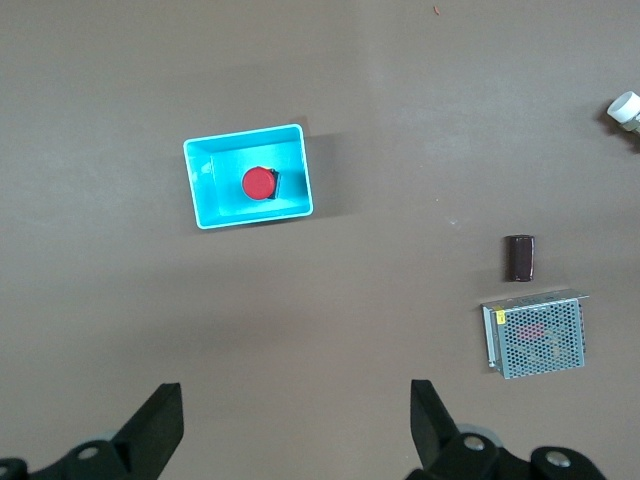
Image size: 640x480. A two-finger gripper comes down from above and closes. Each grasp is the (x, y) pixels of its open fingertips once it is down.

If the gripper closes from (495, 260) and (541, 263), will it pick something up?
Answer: Yes

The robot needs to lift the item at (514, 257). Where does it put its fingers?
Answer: [[495, 260], [542, 250]]

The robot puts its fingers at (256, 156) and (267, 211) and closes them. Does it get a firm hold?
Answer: Yes

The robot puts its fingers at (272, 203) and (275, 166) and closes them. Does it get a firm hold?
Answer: Yes

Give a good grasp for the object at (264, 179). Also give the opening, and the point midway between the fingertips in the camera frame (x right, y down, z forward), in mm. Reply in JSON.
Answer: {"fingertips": [[260, 207], [265, 159]], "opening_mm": 60, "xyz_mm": [-75, -76, 486]}

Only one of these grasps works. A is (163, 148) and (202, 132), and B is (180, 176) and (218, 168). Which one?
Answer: B

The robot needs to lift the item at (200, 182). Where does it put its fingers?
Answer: [[245, 127], [248, 149]]

